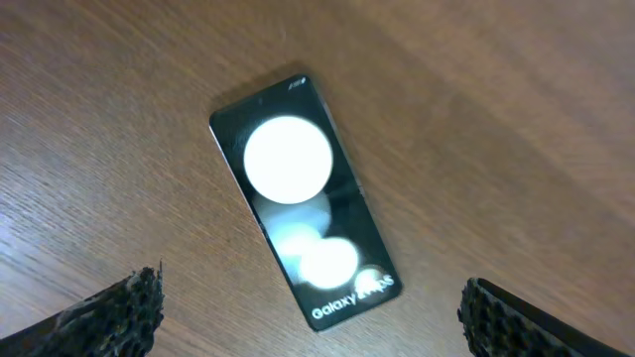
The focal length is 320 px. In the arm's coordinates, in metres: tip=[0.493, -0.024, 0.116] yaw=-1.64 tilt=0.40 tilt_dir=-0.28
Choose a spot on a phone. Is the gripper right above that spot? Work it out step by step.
Phone: pixel (274, 132)
Going straight down, the gripper lands at: (301, 218)
Gap right in the picture ≈ -0.018 m
Gap up in the picture ≈ 0.056 m
Picture right, in the arm's axes = (cos(yaw), sin(yaw)) = (cos(-1.64), sin(-1.64)) = (-0.069, -0.998)
Picture up, in the arm's axes = (-sin(yaw), cos(yaw)) = (0.998, -0.069)
Move = gap right × picture right + gap up × picture up = -0.018 × (-0.069, -0.998) + 0.056 × (0.998, -0.069) = (0.057, 0.014) m
Target = tip + move = (0.493, -0.024) + (0.057, 0.014) = (0.550, -0.010) m
Distance to move = √(0.057² + 0.014²) = 0.059 m
Lined up (within 0.02 m)? 0.059 ≥ 0.02, so no
